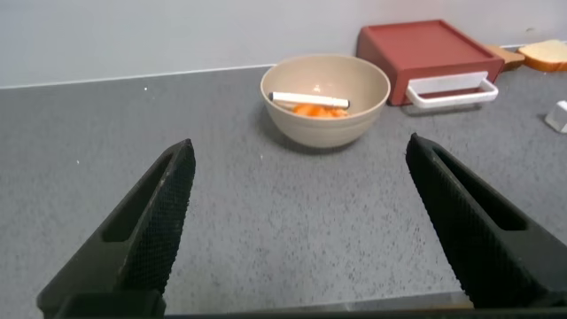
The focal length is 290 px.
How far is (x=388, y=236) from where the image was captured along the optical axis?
1.173 ft

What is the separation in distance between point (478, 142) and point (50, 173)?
27.41 inches

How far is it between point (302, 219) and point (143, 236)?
31.8cm

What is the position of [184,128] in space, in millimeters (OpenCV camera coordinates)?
(-167, -54, 512)

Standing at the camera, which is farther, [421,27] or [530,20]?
[530,20]

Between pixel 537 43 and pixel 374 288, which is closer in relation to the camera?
pixel 374 288

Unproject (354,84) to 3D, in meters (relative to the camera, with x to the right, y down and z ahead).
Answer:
(0.137, -0.132, 0.510)

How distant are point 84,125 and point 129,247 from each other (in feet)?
1.87

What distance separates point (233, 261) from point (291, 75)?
33.1cm

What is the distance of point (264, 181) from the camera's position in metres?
0.42

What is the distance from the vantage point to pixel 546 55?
62.9 centimetres

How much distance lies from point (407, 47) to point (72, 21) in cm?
64.8

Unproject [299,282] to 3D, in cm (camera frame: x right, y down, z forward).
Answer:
(2.4, 14.1, 32.6)

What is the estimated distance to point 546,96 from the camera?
1.768ft

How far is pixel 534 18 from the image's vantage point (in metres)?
0.67

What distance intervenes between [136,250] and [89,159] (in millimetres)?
488

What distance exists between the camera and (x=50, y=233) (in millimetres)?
382

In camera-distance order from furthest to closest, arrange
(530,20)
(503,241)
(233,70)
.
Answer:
(530,20), (233,70), (503,241)

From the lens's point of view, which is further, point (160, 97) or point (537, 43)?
point (537, 43)

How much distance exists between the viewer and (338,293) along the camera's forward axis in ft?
1.03

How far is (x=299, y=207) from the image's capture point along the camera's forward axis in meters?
0.39

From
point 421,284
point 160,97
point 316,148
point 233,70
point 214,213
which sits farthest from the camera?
point 233,70

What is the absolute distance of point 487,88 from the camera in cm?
50.8
